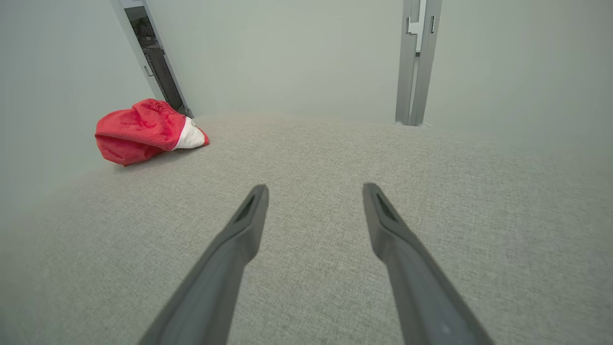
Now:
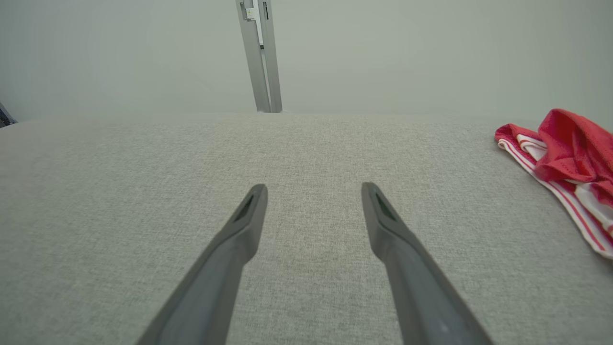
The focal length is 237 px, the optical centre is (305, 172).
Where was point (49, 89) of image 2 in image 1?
[217, 86]
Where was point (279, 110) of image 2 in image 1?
[419, 122]
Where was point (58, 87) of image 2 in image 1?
[224, 85]
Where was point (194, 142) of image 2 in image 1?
[387, 151]
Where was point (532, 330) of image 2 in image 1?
out of view
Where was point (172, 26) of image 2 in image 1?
[333, 38]
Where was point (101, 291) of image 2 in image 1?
[365, 277]
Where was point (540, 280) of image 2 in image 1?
out of view
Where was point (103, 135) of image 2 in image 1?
[296, 134]
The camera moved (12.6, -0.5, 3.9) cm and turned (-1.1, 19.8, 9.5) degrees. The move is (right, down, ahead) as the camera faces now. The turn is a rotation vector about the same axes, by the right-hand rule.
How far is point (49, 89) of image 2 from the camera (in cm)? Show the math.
Same point in image 1: (217, 86)
Lens distortion: too large to triangulate
Depth ≈ 74.4 cm
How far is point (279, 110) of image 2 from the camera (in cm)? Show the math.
Same point in image 1: (419, 122)
Lens distortion: small
Corrected for the turn = (419, 122) rotated by (1.1, -19.8, -9.5) degrees = (321, 112)
Disparity in x = 321 - 279 = 42 px
Pixels from centre = 321 - 305 = 16 px
Depth = (focal length · move right - pixels from centre · move ahead) / disparity = (237 · 12.6 - 16 · 3.9) / 42 = (2986.2 - 62.4) / 42 = 2923.8 / 42 = 69.6 cm
